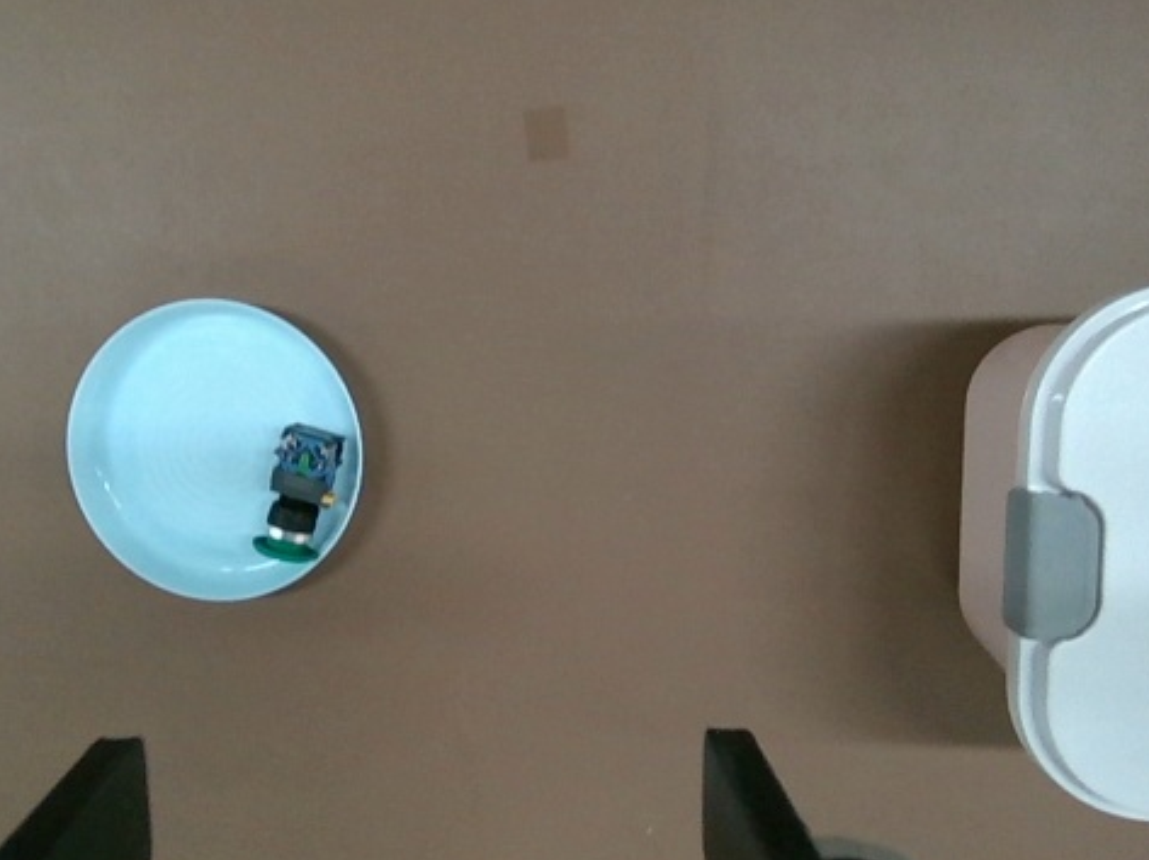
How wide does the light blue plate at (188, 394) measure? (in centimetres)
18.1 centimetres
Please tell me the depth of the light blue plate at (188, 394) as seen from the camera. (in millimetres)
580 millimetres
